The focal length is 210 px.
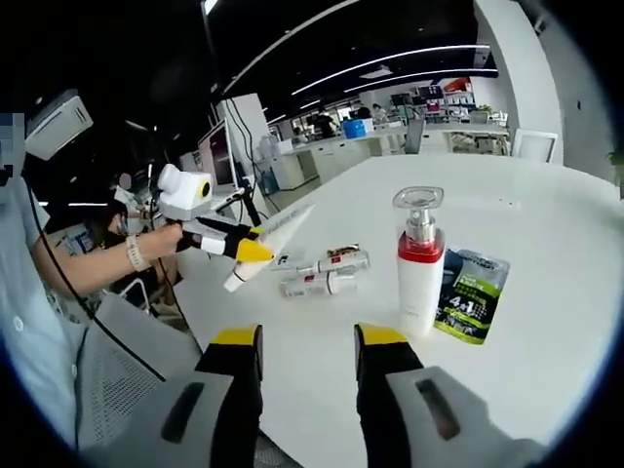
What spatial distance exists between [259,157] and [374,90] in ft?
11.75

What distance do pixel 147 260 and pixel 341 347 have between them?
31.0cm

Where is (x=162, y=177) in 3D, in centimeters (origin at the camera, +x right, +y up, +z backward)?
(-20.0, 7.6, -22.0)

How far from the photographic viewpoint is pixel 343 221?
0.51 metres

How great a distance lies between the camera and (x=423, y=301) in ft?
0.52

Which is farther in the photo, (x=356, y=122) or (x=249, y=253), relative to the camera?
(x=356, y=122)

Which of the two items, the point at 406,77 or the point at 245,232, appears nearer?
the point at 245,232

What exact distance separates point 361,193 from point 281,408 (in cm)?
61.2

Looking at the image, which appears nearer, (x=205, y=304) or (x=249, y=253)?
(x=249, y=253)

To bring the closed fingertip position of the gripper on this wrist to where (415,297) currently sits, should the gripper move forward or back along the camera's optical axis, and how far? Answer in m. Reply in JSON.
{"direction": "forward", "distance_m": 0.032}

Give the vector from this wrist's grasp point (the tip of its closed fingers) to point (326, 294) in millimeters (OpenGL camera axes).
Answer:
(14, -39, -181)

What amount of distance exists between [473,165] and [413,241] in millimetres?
766

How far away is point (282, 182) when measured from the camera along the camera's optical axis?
12.871ft

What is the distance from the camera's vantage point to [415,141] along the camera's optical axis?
5.483 ft

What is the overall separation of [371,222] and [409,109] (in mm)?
5111

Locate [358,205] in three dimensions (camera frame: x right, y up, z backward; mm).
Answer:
(138, 81, -571)

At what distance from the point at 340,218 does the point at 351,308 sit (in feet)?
0.98

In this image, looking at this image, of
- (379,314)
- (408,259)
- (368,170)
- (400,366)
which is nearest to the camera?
(400,366)

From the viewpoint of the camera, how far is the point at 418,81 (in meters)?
3.69

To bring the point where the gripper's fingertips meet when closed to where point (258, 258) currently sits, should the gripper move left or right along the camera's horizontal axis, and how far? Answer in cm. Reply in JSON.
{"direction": "left", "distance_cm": 7.9}

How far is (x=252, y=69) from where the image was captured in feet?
9.70

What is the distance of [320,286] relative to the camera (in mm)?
304

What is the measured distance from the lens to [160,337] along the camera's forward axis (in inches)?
9.12

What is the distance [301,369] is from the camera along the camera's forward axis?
0.677 feet

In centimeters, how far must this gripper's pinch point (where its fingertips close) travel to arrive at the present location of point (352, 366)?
11.8

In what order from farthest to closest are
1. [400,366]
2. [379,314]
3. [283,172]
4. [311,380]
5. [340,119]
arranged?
[340,119], [283,172], [379,314], [311,380], [400,366]

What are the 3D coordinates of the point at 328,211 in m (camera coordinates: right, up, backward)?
(0.054, 0.067, -0.600)
